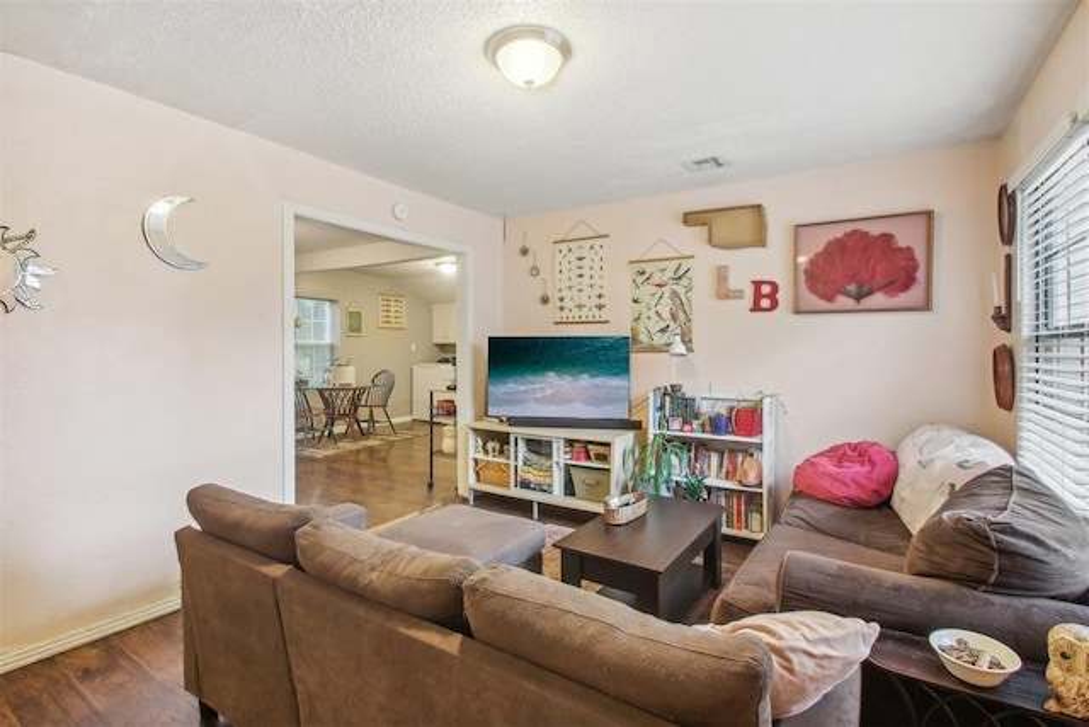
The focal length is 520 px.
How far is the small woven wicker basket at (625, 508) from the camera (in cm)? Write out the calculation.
Opposite edges: (603, 514), (647, 504)
Physical span ≈ 21.0 cm
Span in pixels = √((647 - 603)² + (514 - 504)²) = 45 px
Distance from the camera = focal length · physical span / span in pixels = 520 · 21.0 / 45 = 242.7 cm
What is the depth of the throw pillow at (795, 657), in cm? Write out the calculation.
Opposite edges: (694, 626), (879, 633)
Physical span ≈ 34.5 cm
Span in pixels = √((879 - 694)² + (633 - 626)²) = 185 px
Distance from the camera = focal length · physical span / span in pixels = 520 · 34.5 / 185 = 97.0 cm
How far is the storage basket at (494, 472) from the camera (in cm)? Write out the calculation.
Opposite edges: (475, 473), (510, 473)
Physical span ≈ 27.1 cm
Span in pixels = 510 - 475 = 35 px
Distance from the camera = focal length · physical span / span in pixels = 520 · 27.1 / 35 = 402.6 cm
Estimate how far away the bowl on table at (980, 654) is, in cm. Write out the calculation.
Opposite edges: (928, 636), (1019, 670)
Physical span ≈ 21.8 cm
Span in pixels = √((1019 - 928)² + (670 - 636)²) = 97 px
Distance from the camera = focal length · physical span / span in pixels = 520 · 21.8 / 97 = 116.9 cm
